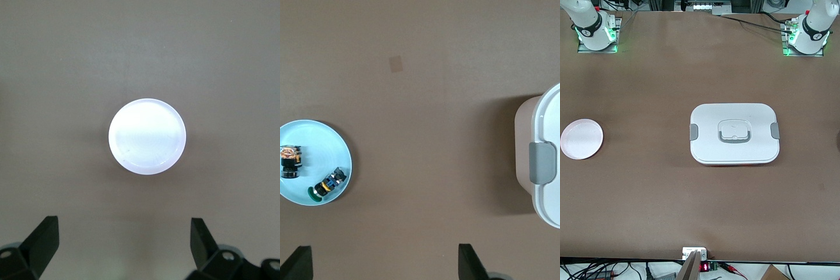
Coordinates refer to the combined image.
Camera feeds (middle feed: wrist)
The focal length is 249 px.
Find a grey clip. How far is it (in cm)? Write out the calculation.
Position in the image: (545, 163)
Endpoints: (542, 141), (542, 184)
Size in pixels = 184 - 141 = 43 px
Physical size ≈ 6.5 cm
Distance = focal length · physical size / size in pixels = 249 · 6.5 / 43 = 37.6 cm
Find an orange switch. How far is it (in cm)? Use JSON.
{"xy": [290, 161], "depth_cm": 50.3}
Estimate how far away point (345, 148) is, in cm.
52.1
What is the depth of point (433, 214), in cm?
55.3
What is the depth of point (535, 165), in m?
0.372
